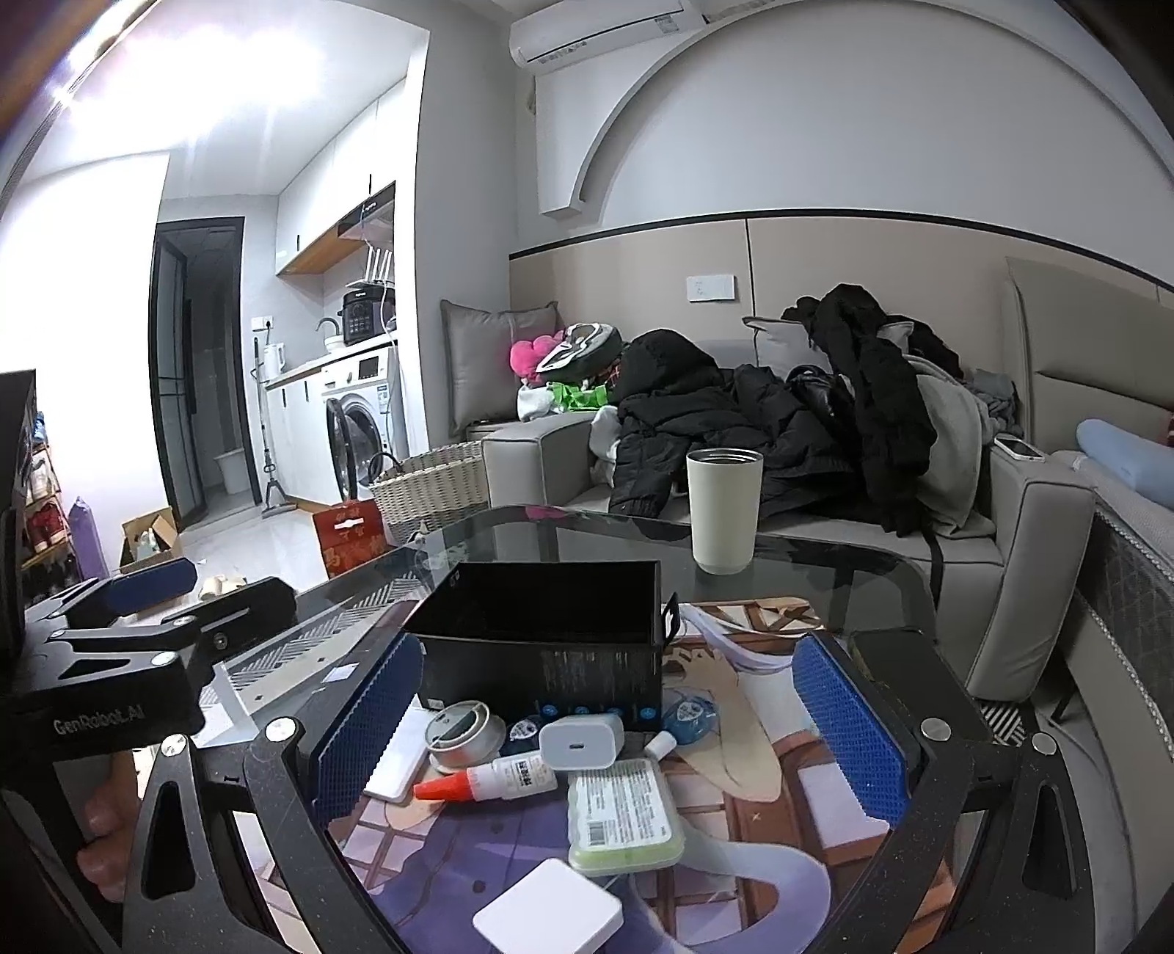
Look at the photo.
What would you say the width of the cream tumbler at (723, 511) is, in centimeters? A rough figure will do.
8 cm.
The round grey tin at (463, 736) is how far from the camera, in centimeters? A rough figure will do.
24 cm.
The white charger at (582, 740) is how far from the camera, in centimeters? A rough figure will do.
22 cm.
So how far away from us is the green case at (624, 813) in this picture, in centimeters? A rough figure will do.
18 cm.
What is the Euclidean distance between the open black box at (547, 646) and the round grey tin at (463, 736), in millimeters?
78 mm.
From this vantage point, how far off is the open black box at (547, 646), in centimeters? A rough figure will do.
26 cm.
